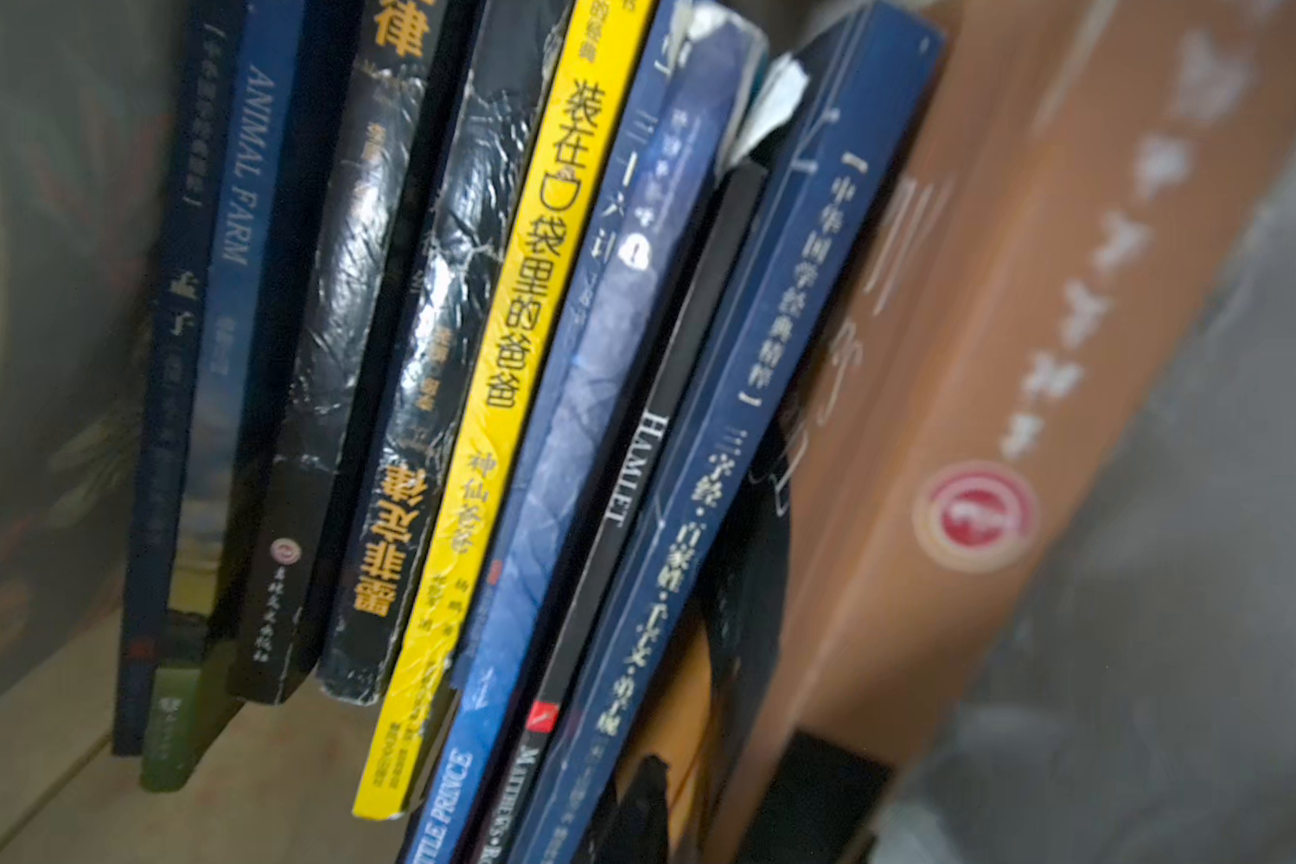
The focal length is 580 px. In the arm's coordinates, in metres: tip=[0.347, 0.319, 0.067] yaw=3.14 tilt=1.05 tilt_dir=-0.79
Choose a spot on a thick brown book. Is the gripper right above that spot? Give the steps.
Thick brown book: at (979, 381)
Where the gripper would land: (717, 786)
Gap right in the picture ≈ 0.058 m
Gap up in the picture ≈ 0.046 m
Picture right, in the arm's axes = (cos(yaw), sin(yaw)) = (cos(3.14), sin(3.14)) = (-1.000, 0.002)
Picture up, in the arm's axes = (-sin(yaw), cos(yaw)) = (-0.002, -1.000)
Move = gap right · picture right + gap up · picture up = 0.058 · (-1.000, 0.002) + 0.046 · (-0.002, -1.000) = (-0.058, -0.046) m
New position = tip + move = (0.347, 0.319) + (-0.058, -0.046) = (0.289, 0.273) m
Distance to move = √((-0.058)² + (-0.046)²) = 0.074 m
Lined up (within 0.02 m)? 0.074 ≥ 0.02, so no
